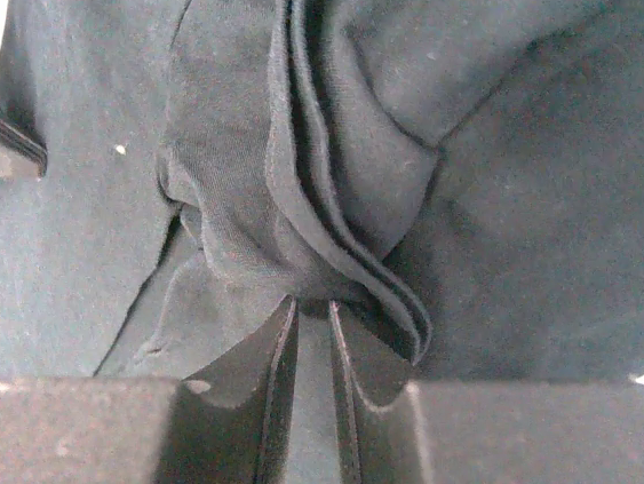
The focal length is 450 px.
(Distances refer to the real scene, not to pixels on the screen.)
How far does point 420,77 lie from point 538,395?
10.2 cm

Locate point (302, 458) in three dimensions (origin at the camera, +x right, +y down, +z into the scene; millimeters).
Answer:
(-7, 81, 167)

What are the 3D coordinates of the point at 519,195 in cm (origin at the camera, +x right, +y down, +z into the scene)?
(5.6, -1.3, 12.8)

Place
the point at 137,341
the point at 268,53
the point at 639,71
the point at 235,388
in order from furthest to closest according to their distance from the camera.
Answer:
the point at 137,341, the point at 268,53, the point at 639,71, the point at 235,388

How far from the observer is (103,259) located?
0.676 feet

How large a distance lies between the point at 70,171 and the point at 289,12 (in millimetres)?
133

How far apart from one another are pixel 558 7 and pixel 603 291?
76mm

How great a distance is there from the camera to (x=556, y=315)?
13.2 cm

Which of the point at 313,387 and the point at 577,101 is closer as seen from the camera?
the point at 577,101

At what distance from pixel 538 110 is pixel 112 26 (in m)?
0.156

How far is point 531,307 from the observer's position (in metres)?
0.134

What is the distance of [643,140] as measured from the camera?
11.6 cm

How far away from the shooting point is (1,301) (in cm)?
25.7

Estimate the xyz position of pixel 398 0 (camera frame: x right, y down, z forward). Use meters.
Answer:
(0.020, -0.064, 0.120)

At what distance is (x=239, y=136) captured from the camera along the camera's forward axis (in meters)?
0.157

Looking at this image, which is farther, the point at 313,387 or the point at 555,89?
the point at 313,387

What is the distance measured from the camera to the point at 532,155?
12.6 centimetres

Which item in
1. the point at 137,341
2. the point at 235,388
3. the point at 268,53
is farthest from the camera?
the point at 137,341

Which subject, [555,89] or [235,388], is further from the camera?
[555,89]

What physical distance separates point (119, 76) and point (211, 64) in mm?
50

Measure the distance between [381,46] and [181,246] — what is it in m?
0.112

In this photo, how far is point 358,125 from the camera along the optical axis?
0.419 feet

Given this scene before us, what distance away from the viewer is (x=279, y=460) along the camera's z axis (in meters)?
0.088
